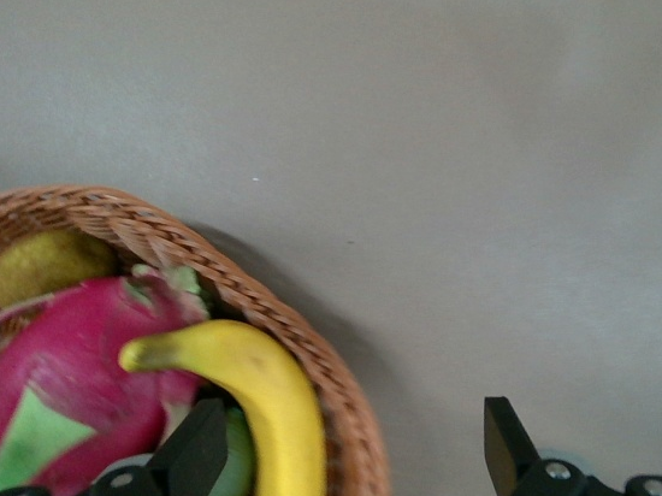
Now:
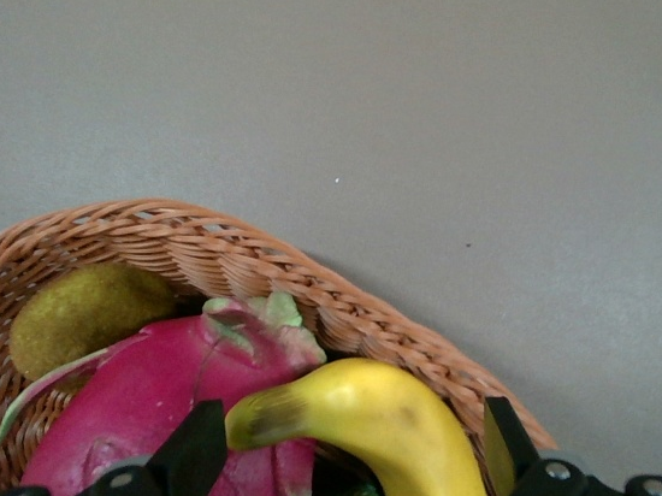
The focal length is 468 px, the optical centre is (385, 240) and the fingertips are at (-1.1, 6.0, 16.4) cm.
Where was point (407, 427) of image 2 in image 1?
[256, 371]
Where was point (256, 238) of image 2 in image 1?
[173, 226]
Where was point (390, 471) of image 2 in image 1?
[243, 398]
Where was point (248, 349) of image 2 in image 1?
[148, 306]
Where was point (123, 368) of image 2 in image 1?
[61, 309]
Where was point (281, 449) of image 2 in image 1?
[163, 374]
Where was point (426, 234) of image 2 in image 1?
[319, 230]
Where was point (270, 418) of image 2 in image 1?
[152, 353]
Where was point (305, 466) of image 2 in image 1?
[183, 388]
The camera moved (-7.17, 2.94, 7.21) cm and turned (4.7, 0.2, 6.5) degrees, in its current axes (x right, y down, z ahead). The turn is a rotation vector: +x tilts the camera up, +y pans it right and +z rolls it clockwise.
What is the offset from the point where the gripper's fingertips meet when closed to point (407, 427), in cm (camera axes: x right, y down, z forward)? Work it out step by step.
Same point in image 1: (256, 371)
Lens distortion: small
Without the rotation = (256, 371) rotated by (-4.7, -0.2, -6.5) degrees = (269, 428)
Shift in x = 269 - 407 = -138 px
Pixels from centre = 269 - 385 = -116 px
Depth = (focal length * move right - pixels from centre * move ahead) / shift = (468 * (-7.17) - (-116) * 7.21) / (-138) = (-3355.56 - (-836.36)) / (-138) = -2519.2 / (-138) = 18.3 cm
Right of the camera = (x - centre x) * depth / focal length = (407 - 385) * 18.3 / 468 = 0.9 cm
Down from the camera = (y - centre y) * depth / focal length = (427 - 240) * 18.3 / 468 = 7.3 cm
Offset = (right, down, depth) - fingertips = (0.9, 7.3, 18.3) - (-1.1, 6.0, 16.4) = (2.0, 1.3, 1.9) cm
Between the fingers? no
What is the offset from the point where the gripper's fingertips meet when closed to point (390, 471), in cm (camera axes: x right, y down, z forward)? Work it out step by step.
Same point in image 1: (243, 398)
Lens distortion: small
Without the rotation = (243, 398) rotated by (-4.7, -0.2, -6.5) degrees = (258, 458)
Shift in x = 258 - 390 = -132 px
Pixels from centre = 258 - 385 = -127 px
Depth = (focal length * move right - pixels from centre * move ahead) / shift = (468 * (-7.17) - (-127) * 7.21) / (-132) = (-3355.56 - (-915.67)) / (-132) = -2439.89 / (-132) = 18.5 cm
Right of the camera = (x - centre x) * depth / focal length = (390 - 385) * 18.5 / 468 = 0.2 cm
Down from the camera = (y - centre y) * depth / focal length = (471 - 240) * 18.5 / 468 = 9.1 cm
Offset = (right, down, depth) - fingertips = (0.2, 9.1, 18.5) - (-1.1, 6.0, 16.4) = (1.3, 3.1, 2.1) cm
Between the fingers? no
